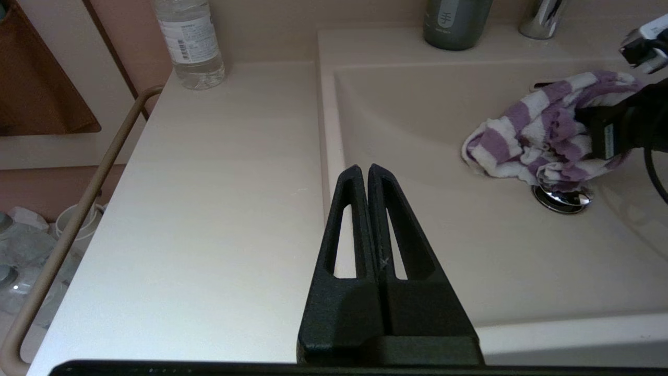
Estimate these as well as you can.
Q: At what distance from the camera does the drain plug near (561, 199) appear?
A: Close to 16 inches.
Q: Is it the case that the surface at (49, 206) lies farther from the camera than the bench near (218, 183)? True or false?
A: True.
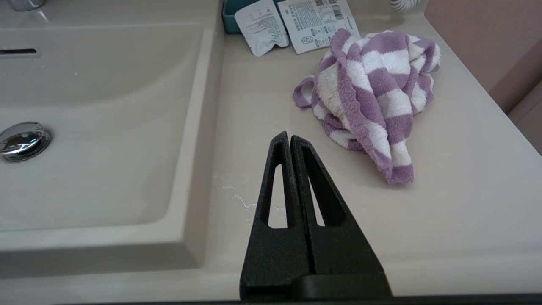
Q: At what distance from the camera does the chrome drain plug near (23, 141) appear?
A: Close to 15 inches.
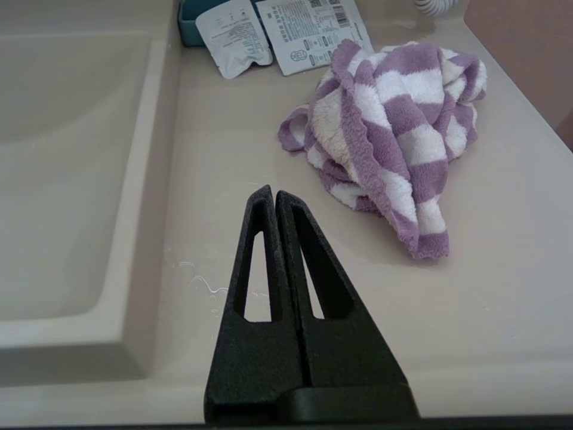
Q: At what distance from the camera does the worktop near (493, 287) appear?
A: Close to 11 inches.
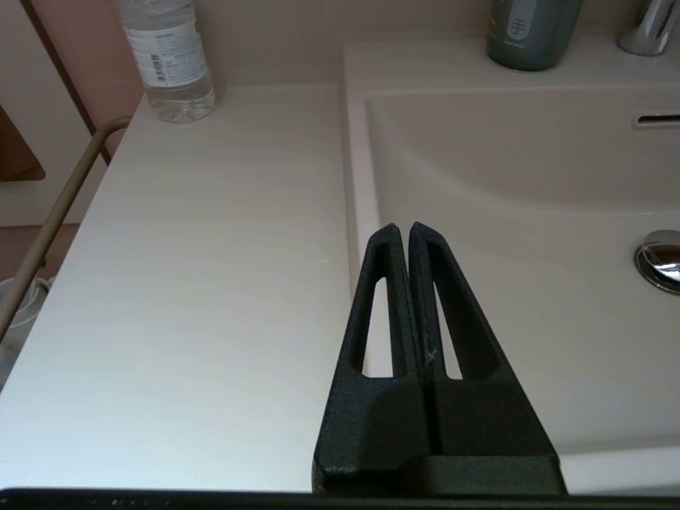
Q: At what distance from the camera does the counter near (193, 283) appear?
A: Close to 13 inches.
